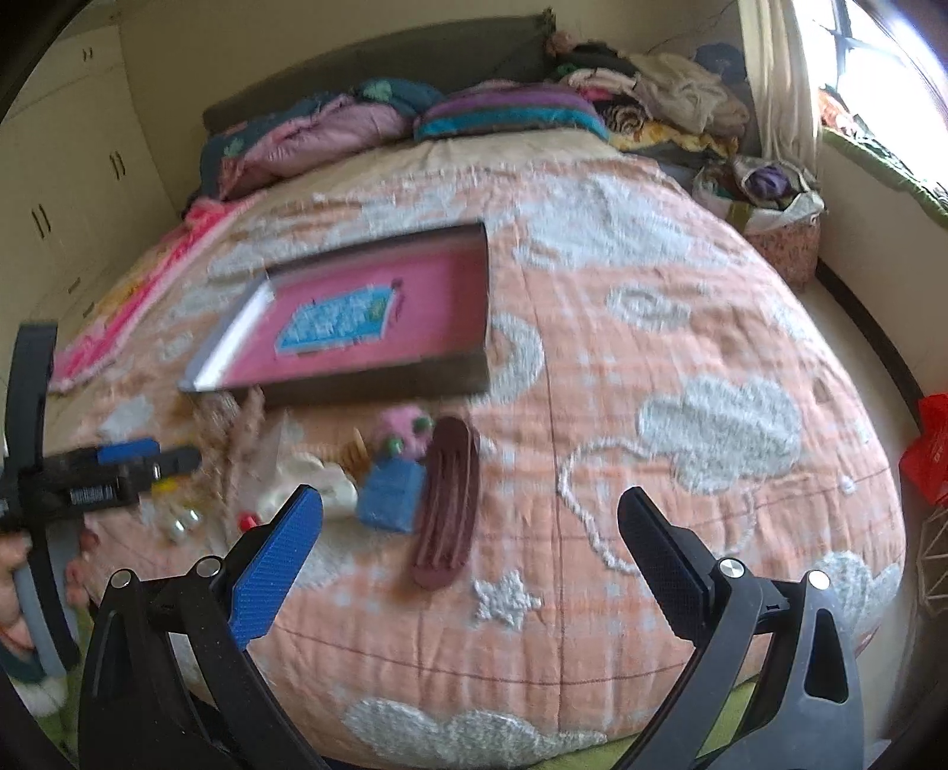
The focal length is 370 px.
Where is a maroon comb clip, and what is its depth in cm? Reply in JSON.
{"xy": [452, 485], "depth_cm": 20.8}
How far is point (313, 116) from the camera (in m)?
1.002
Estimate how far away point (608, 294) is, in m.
0.313
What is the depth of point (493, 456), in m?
0.227
